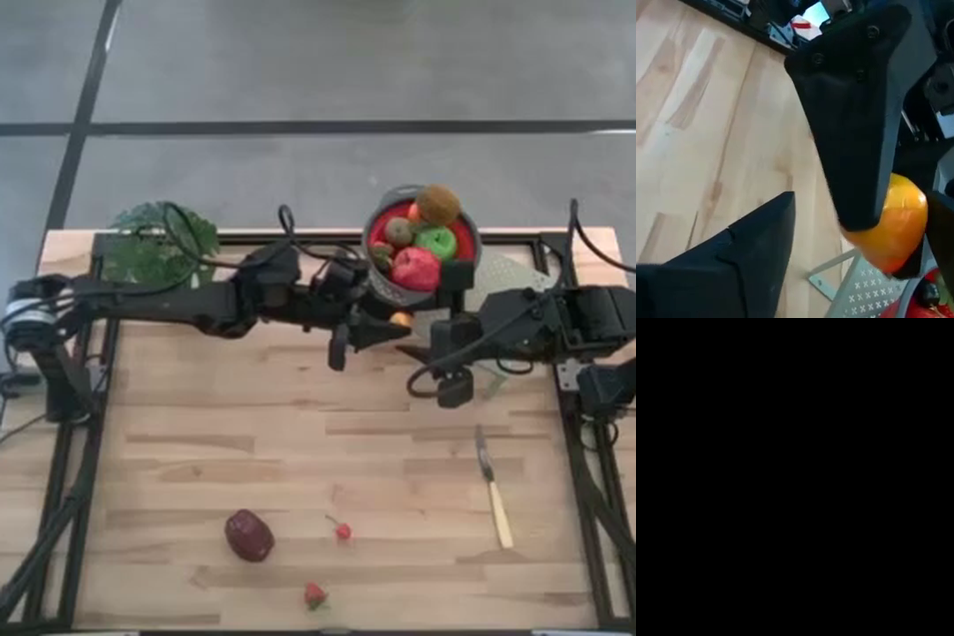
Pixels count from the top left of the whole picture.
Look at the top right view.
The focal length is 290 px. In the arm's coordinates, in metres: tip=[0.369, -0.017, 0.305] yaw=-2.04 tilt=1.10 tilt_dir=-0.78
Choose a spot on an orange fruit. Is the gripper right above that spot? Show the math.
Orange fruit: at (891, 221)
Spot straight below the gripper: (867, 206)
Offset right in the picture ≈ -0.004 m
Offset up in the picture ≈ -0.013 m
Picture right, in the arm's axes = (cos(yaw), sin(yaw)) = (cos(-2.04), sin(-2.04)) = (-0.452, -0.892)
Picture up, in the arm's axes = (-sin(yaw), cos(yaw)) = (0.892, -0.452)
Move = offset right * picture right + offset up * picture up = -0.004 * (-0.452, -0.892) + (-0.013) * (0.892, -0.452) = (-0.010, 0.009) m
Target = tip + move = (0.369, -0.017) + (-0.010, 0.009) = (0.359, -0.008) m
Length of the move = sqrt((-0.010)^2 + 0.009^2) = 0.013 m
Lined up (within 0.02 m)? 0.013 < 0.02, so yes
